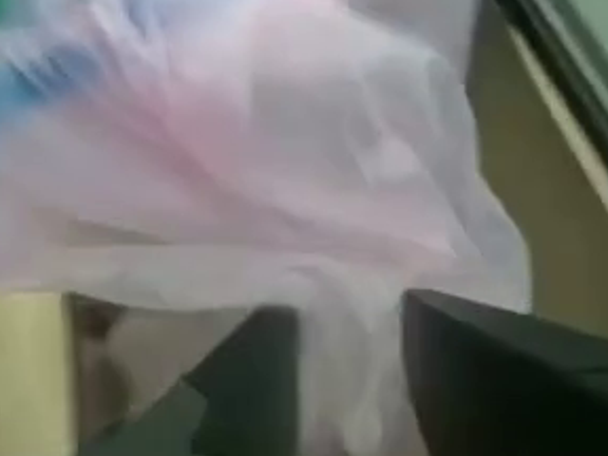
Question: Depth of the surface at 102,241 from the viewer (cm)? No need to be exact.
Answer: 13 centimeters.

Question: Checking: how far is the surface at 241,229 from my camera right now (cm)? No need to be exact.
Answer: 13 centimeters.

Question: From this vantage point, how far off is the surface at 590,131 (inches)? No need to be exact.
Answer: 22 inches.

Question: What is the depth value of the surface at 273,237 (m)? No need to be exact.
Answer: 0.13 meters.

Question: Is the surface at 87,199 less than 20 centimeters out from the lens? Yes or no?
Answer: Yes.

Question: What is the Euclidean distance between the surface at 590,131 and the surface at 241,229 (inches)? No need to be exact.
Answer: 20 inches.

